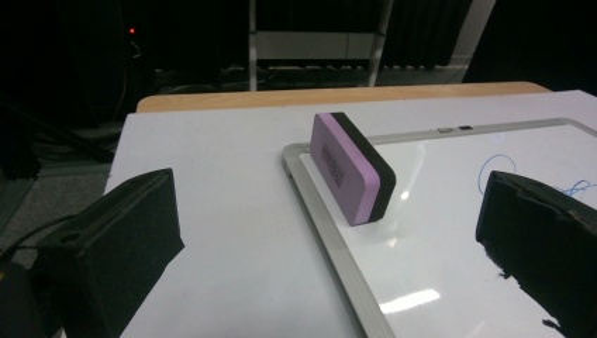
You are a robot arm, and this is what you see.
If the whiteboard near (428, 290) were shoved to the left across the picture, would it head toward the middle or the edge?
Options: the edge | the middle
the middle
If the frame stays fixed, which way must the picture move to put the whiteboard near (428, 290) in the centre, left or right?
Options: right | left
left
